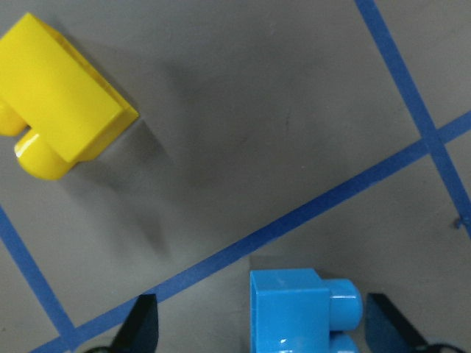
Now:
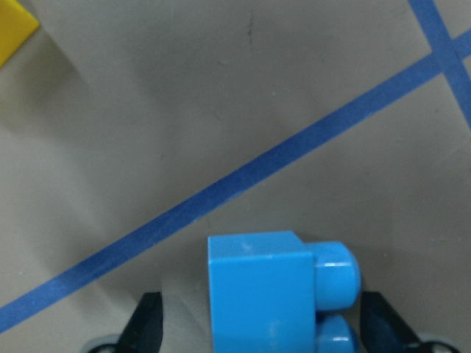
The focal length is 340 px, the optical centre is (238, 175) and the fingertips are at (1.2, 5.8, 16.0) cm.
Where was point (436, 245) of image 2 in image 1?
[422, 283]
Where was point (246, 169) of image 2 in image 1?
[280, 221]
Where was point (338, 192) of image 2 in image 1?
[348, 240]
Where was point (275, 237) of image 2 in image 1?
[300, 273]
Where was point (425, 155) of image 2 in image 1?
[414, 214]
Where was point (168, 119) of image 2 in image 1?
[225, 184]
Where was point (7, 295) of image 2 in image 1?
[101, 308]
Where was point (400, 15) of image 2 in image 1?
[398, 111]
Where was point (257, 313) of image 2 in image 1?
[288, 329]
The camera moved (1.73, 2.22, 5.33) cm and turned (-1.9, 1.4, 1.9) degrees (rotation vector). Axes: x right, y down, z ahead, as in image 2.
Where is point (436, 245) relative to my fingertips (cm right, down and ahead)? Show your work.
Match in image 1: (422, 283)
Lens distortion: small
Corrected for the turn = (422, 283) rotated by (1.9, -1.4, -1.9) degrees = (413, 264)
Shift in x = 413 - 436 = -23 px
Pixels from centre = 413 - 238 = 175 px
Depth = (focal length × move right - pixels from centre × move ahead) / shift = (340 × 1.73 - 175 × 5.33) / (-23) = (588.2 - 932.75) / (-23) = -344.55 / (-23) = 15.0 cm
Right of the camera = (x - centre x) × depth / focal length = (436 - 238) × 15.0 / 340 = 8.7 cm
Down from the camera = (y - centre y) × depth / focal length = (245 - 175) × 15.0 / 340 = 3.1 cm
From the fingertips = (right, down, depth) - fingertips = (8.7, 3.1, 15.0) - (1.2, 5.8, 16.0) = (7.5, -2.7, -1.0) cm
Between the fingers? no
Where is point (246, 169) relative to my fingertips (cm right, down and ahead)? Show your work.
Match in image 1: (280, 221)
Lens distortion: small
Corrected for the turn = (280, 221) rotated by (1.9, -1.4, -1.9) degrees = (273, 208)
Shift in y = 208 - 169 = 39 px
Pixels from centre = 208 - 175 = 33 px
Depth = (focal length × move down - pixels from centre × move ahead) / shift = (340 × 2.22 - 33 × 5.33) / 39 = (754.8 - 175.89) / 39 = 578.91 / 39 = 14.8 cm
Right of the camera = (x - centre x) × depth / focal length = (246 - 238) × 14.8 / 340 = 0.3 cm
Down from the camera = (y - centre y) × depth / focal length = (169 - 175) × 14.8 / 340 = -0.3 cm
From the fingertips = (right, down, depth) - fingertips = (0.3, -0.3, 14.8) - (1.2, 5.8, 16.0) = (-0.9, -6.1, -1.2) cm
Between the fingers? no
